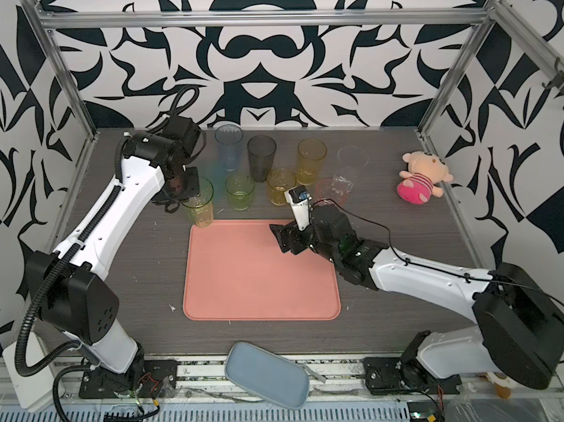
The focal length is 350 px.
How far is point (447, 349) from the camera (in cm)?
57.6
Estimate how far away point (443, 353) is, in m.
0.59
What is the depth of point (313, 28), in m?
1.01
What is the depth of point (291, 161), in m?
1.04
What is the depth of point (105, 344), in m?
0.55
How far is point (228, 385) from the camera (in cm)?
74.8
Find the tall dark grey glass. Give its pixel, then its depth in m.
(262, 149), 1.020 m
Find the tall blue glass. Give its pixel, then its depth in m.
(228, 137), 1.066 m
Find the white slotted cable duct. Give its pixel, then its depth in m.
(192, 414), 0.716 m
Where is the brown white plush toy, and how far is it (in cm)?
(504, 392), 72.5 cm
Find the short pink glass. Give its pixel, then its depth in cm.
(328, 191), 103.2 cm
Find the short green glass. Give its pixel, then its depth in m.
(238, 186), 1.051 m
